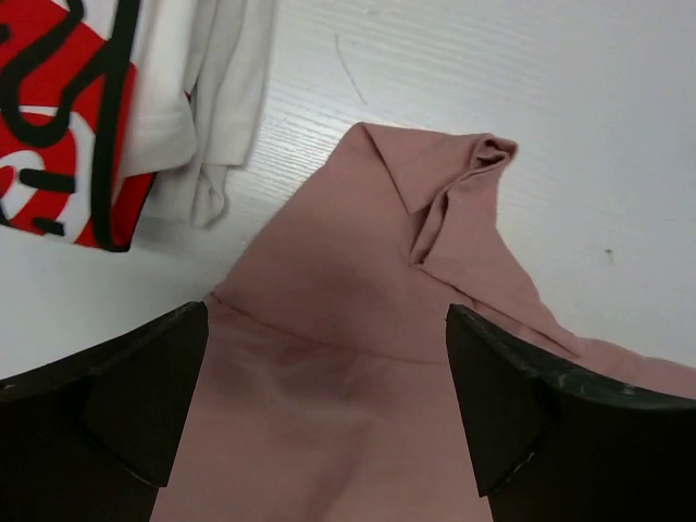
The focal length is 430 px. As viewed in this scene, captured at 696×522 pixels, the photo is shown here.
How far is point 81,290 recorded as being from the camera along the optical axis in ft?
0.79

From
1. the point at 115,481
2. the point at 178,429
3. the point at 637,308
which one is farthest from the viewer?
the point at 637,308

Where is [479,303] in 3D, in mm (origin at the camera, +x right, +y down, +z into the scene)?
(79, 22, 243)

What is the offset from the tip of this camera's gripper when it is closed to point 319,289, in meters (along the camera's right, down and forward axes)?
(-0.007, -0.003, 0.097)

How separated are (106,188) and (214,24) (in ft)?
0.26

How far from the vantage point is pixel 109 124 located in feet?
0.47

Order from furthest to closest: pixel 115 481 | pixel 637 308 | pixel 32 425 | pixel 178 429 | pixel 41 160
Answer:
1. pixel 637 308
2. pixel 41 160
3. pixel 178 429
4. pixel 115 481
5. pixel 32 425

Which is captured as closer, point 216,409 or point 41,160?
point 41,160

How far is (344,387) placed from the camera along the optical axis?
257 millimetres

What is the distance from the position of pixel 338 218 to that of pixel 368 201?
0.063 feet

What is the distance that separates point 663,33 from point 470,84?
0.12 metres

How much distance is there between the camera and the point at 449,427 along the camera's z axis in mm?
264

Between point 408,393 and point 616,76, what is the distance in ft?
0.72

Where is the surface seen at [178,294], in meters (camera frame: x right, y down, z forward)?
(-0.092, 0.017, 0.245)

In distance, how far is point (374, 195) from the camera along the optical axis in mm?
244

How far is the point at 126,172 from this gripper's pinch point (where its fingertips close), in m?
0.09

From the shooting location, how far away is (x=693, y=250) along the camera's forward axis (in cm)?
25.9

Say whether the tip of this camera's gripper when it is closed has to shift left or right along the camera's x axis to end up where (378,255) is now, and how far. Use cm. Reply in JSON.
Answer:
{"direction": "right", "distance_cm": 2.8}

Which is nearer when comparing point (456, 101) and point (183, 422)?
point (183, 422)

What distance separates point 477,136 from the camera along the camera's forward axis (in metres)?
0.24

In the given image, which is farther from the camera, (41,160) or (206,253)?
(206,253)

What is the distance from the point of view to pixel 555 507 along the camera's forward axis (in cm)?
7.7

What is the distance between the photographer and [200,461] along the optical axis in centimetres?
25.8

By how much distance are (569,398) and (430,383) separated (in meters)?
0.20

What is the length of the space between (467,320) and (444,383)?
0.15 metres

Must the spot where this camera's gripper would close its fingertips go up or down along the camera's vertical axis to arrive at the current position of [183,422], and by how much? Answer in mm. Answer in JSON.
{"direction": "down", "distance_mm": 31}

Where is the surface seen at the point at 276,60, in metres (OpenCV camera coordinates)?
(-0.034, -0.112, 0.232)
